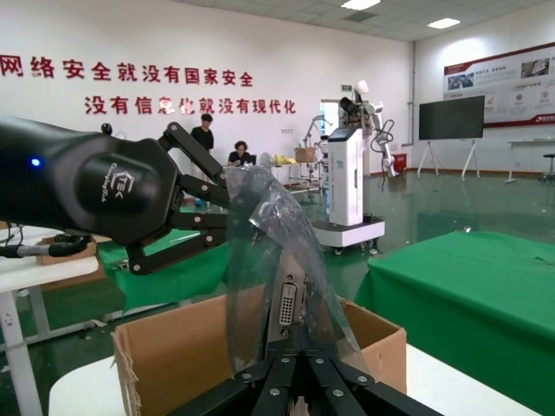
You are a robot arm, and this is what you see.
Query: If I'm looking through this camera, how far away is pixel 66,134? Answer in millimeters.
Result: 225 mm
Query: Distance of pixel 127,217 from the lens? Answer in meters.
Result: 0.227 m
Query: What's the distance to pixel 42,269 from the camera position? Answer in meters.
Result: 1.205 m
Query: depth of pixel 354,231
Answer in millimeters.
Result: 3153 mm
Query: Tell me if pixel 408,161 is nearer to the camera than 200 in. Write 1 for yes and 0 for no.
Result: 0
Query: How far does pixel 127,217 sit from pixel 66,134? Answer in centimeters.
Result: 6.8 cm
